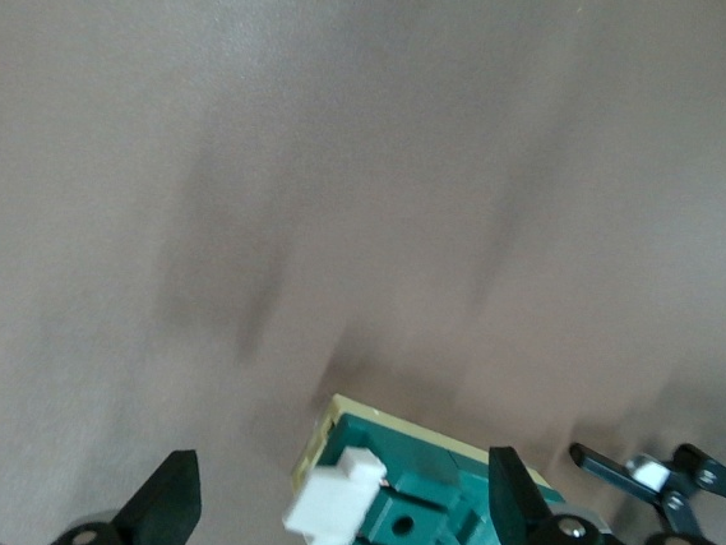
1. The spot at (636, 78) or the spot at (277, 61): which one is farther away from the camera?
the spot at (636, 78)
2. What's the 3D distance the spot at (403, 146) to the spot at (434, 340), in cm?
about 8.6 centimeters
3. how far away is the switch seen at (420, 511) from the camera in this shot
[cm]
about 18.3 centimeters
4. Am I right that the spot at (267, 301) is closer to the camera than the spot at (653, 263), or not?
yes
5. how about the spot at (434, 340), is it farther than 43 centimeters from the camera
no
